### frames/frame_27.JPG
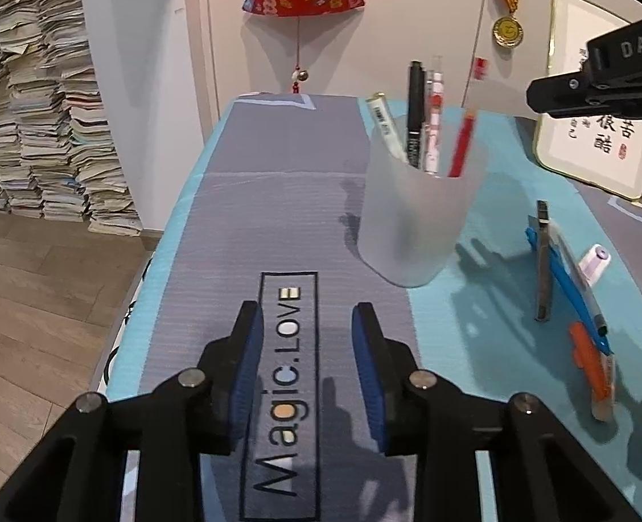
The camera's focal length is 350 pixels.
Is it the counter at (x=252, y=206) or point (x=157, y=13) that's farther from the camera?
Between the counter at (x=252, y=206) and point (x=157, y=13), the more distant from the lens is point (x=157, y=13).
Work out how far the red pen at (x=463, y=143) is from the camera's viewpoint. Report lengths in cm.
The red pen at (x=463, y=143) lies at roughly 18.9 cm from the camera.
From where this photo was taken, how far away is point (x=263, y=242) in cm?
The z-distance from the camera to point (x=263, y=242) is 26.0 cm.
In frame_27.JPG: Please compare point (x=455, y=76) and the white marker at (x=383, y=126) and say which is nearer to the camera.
Out of point (x=455, y=76) and the white marker at (x=383, y=126), closest to the camera is the white marker at (x=383, y=126).
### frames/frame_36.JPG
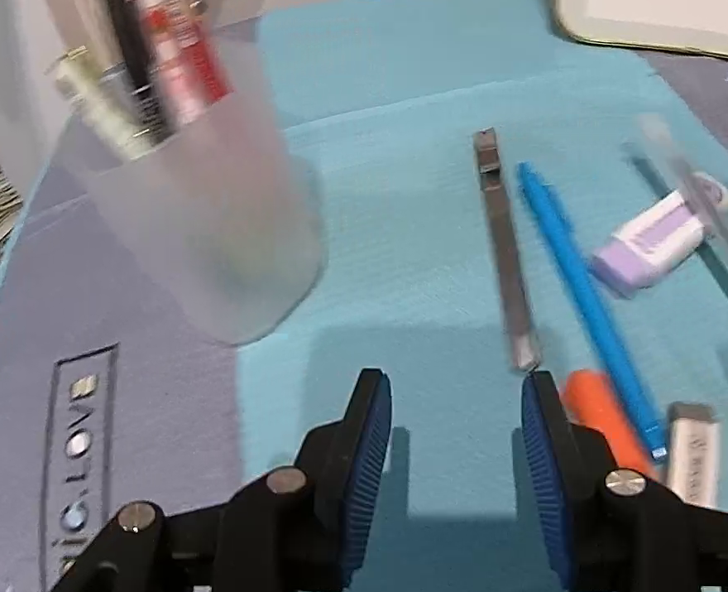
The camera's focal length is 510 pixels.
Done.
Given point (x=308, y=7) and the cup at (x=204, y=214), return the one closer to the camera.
Of the two, point (x=308, y=7) and the cup at (x=204, y=214), the one nearest the camera is the cup at (x=204, y=214).
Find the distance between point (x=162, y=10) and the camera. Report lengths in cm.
Point (x=162, y=10) appears at a camera distance of 15.2 cm.
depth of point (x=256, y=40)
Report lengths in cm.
Seen from the camera, point (x=256, y=40) lies at a depth of 35.9 cm.
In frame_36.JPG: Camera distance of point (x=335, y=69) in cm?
The z-distance from the camera to point (x=335, y=69) is 30.7 cm.
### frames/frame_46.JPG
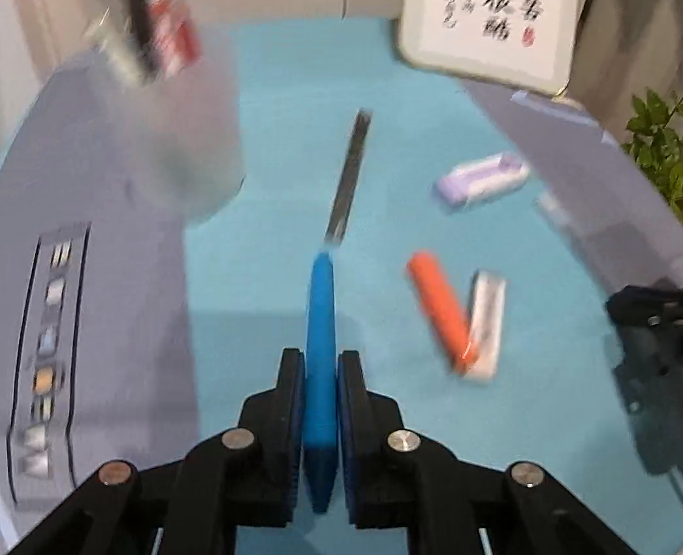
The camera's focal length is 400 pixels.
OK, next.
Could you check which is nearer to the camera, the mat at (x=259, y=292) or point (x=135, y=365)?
Out of the mat at (x=259, y=292) and point (x=135, y=365), closest to the camera is point (x=135, y=365).
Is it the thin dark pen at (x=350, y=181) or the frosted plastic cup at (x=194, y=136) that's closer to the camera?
Of the thin dark pen at (x=350, y=181) and the frosted plastic cup at (x=194, y=136), the shallower in depth is the frosted plastic cup.
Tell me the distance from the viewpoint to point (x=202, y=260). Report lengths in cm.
From where the picture was taken, point (x=202, y=260) is about 20.6 cm away.
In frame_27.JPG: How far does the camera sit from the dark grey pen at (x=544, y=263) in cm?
Along the camera's viewing axis, the dark grey pen at (x=544, y=263) is 24.3 cm out.
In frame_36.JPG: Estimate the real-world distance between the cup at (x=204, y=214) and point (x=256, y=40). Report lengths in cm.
Straight-line distance, the cup at (x=204, y=214) to point (x=256, y=40): 27.5 cm.
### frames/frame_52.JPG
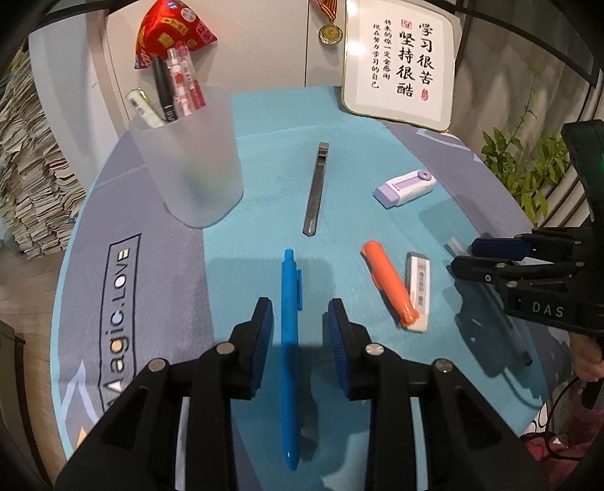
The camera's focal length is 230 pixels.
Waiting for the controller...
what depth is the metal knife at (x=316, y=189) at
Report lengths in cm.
The depth of the metal knife at (x=316, y=189) is 20.2 cm.
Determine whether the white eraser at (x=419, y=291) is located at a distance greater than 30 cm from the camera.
No
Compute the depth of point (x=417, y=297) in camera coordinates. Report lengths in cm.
The estimated depth of point (x=417, y=297) from the camera is 14.0 cm.
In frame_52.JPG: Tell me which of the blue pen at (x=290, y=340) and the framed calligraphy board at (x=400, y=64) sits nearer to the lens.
Comparing the blue pen at (x=290, y=340) with the framed calligraphy board at (x=400, y=64), the nearer to the camera is the blue pen.
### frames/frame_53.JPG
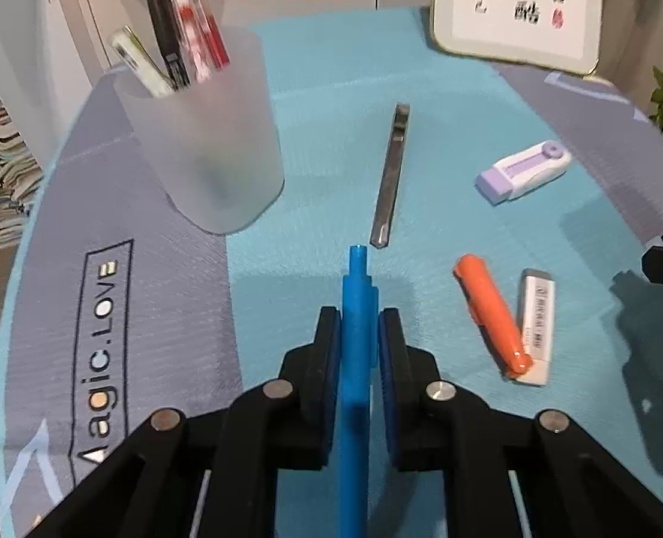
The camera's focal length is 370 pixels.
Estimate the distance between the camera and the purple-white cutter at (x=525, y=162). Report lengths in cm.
Seen from the camera, the purple-white cutter at (x=525, y=162) lies at a depth of 20.5 cm.
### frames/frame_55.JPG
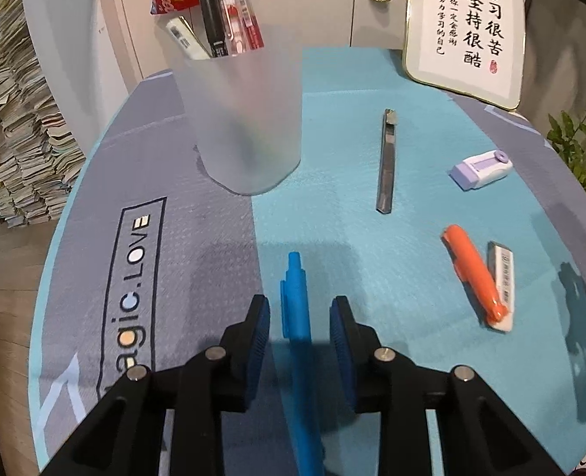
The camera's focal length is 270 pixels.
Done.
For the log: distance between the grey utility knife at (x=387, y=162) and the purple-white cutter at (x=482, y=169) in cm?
Measured point to point, the grey utility knife at (x=387, y=162) and the purple-white cutter at (x=482, y=169) are 8.3 cm apart.
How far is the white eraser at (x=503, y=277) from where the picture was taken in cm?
The depth of the white eraser at (x=503, y=277) is 12.3 cm.
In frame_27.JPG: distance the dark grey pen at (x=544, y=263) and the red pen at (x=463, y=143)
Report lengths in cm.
The 3D distance between the dark grey pen at (x=544, y=263) and the red pen at (x=463, y=143) comes to 13.3 cm.
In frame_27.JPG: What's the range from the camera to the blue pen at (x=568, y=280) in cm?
The blue pen at (x=568, y=280) has a depth from the camera of 22.6 cm.
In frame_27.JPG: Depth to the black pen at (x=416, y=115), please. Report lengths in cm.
The distance from the camera to the black pen at (x=416, y=115) comes out to 20.4 cm.
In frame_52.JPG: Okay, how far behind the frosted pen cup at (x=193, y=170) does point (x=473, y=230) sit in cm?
The distance from the camera to point (x=473, y=230) exceeds that to the frosted pen cup at (x=193, y=170) by 5.6 cm.
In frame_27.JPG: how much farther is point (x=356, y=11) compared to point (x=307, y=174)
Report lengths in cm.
The depth offset of point (x=356, y=11) relative to point (x=307, y=174) is 19.0 cm.
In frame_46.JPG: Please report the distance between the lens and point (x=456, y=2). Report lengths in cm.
The image puts point (x=456, y=2) at a depth of 31.3 cm.
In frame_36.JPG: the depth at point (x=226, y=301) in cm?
Along the camera's viewing axis, point (x=226, y=301) is 18.0 cm out.
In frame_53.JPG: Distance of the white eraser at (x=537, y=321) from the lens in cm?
The estimated depth of the white eraser at (x=537, y=321) from the camera is 15.4 cm.
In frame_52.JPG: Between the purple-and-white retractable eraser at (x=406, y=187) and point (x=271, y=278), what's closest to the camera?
Of the purple-and-white retractable eraser at (x=406, y=187) and point (x=271, y=278), the shallower in depth is point (x=271, y=278).
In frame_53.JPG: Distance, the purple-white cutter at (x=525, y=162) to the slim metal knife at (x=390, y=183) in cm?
The purple-white cutter at (x=525, y=162) and the slim metal knife at (x=390, y=183) sit about 9.0 cm from each other.
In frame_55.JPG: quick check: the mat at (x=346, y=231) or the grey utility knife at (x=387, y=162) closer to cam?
Between the mat at (x=346, y=231) and the grey utility knife at (x=387, y=162), the one more in the foreground is the mat.
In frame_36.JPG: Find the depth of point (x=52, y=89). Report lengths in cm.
The camera sees point (x=52, y=89) at a depth of 55.6 cm.
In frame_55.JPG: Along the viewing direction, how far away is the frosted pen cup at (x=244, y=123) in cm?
Relative to the camera, the frosted pen cup at (x=244, y=123) sits at a depth of 12.8 cm.
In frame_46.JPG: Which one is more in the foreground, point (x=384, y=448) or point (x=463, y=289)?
Between point (x=384, y=448) and point (x=463, y=289), the one more in the foreground is point (x=384, y=448).
